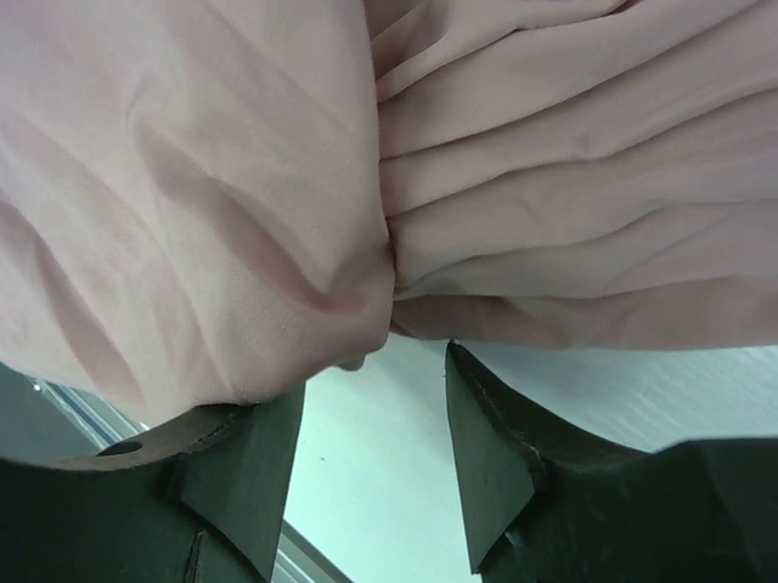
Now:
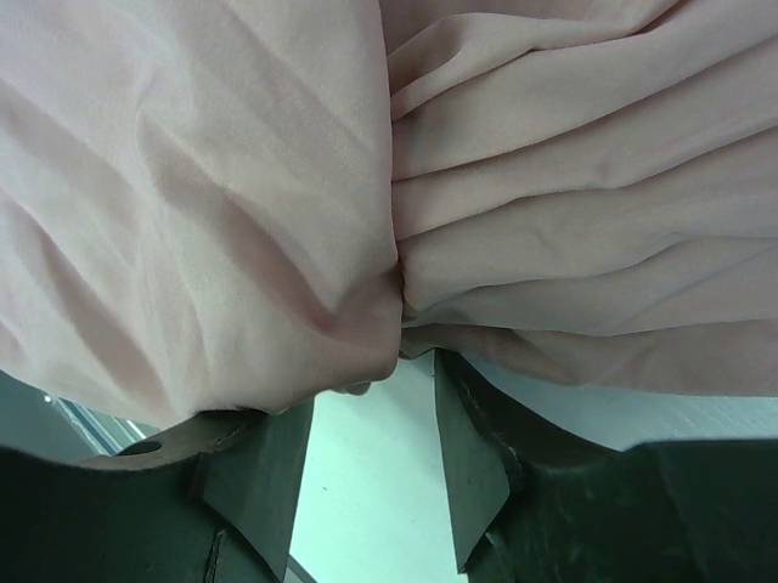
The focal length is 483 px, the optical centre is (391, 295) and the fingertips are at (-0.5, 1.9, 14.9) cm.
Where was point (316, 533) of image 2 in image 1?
[314, 502]
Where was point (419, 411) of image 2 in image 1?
[416, 382]
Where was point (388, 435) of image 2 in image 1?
[384, 406]
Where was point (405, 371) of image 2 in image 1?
[398, 341]
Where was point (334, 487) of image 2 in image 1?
[332, 456]
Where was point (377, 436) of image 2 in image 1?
[373, 407]
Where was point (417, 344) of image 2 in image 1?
[410, 315]
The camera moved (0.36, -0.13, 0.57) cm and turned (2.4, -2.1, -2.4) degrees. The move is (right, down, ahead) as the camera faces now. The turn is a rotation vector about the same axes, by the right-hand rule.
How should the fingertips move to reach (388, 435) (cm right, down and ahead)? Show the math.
In image 1: (384, 406)
Lens distortion: small
Corrected for the turn = (384, 406) rotated by (-2.4, 2.1, 2.4) degrees = (397, 427)
Parallax in x = 397 − 388 = 9 px, too small to triangulate
Estimated depth ≈ 17.5 cm
Right of the camera = (x − centre x) × depth ÷ focal length = (388 − 391) × 17.5 ÷ 483 = -0.1 cm
Down from the camera = (y − centre y) × depth ÷ focal length = (435 − 295) × 17.5 ÷ 483 = 5.1 cm
From the fingertips = (right, down, depth) − fingertips = (-0.1, 5.1, 17.5) − (-0.5, 1.9, 14.9) = (0.4, 3.2, 2.6) cm
Between the fingers? no
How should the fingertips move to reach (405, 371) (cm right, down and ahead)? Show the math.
In image 1: (398, 341)
Lens distortion: small
Corrected for the turn = (398, 341) rotated by (-2.4, 2.1, 2.4) degrees = (413, 362)
Parallax in y = 362 − 371 = -9 px, too small to triangulate
Estimated depth ≈ 15.7 cm
Right of the camera = (x − centre x) × depth ÷ focal length = (405 − 391) × 15.7 ÷ 483 = 0.5 cm
Down from the camera = (y − centre y) × depth ÷ focal length = (371 − 295) × 15.7 ÷ 483 = 2.5 cm
From the fingertips = (right, down, depth) − fingertips = (0.5, 2.5, 15.7) − (-0.5, 1.9, 14.9) = (1.0, 0.6, 0.8) cm
Between the fingers? yes
